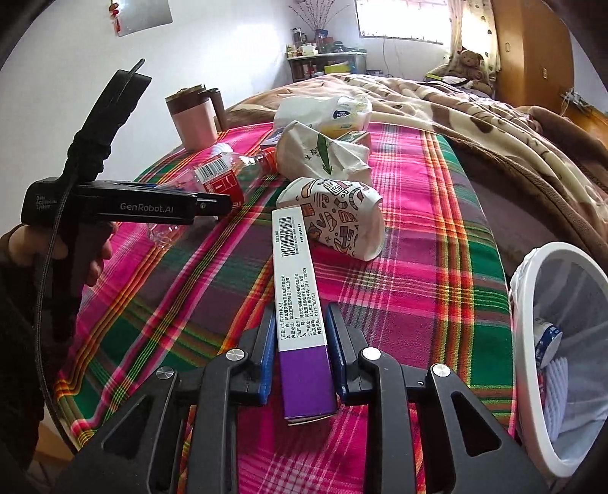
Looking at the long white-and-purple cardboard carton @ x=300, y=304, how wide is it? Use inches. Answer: I'd put it at 0.8 in.
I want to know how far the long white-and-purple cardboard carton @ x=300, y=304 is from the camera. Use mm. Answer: It's about 108 mm away.
